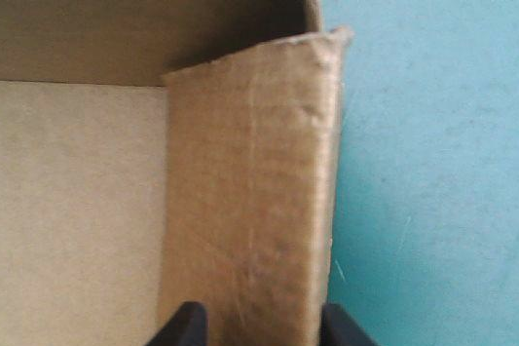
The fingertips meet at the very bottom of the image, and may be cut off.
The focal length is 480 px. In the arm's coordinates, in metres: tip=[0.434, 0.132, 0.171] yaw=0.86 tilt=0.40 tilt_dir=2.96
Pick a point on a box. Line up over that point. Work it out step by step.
Box: pixel (131, 175)
Where the gripper would land: (298, 284)
Offset right in the image ≈ -0.074 m
Offset up in the image ≈ 0.045 m
Image right, in the arm's axes = (cos(yaw), sin(yaw)) = (cos(0.86), sin(0.86)) = (0.652, 0.758)
Image up, in the arm's axes = (-sin(yaw), cos(yaw)) = (-0.758, 0.652)
Move = offset right * image right + offset up * image up = -0.074 * (0.652, 0.758) + 0.045 * (-0.758, 0.652) = (-0.082, -0.027) m
New position = tip + move = (0.434, 0.132) + (-0.082, -0.027) = (0.352, 0.105) m
Length of the move = sqrt((-0.082)^2 + (-0.027)^2) = 0.086 m
Already lined up (within 0.02 m)? 0.086 >= 0.02, so no
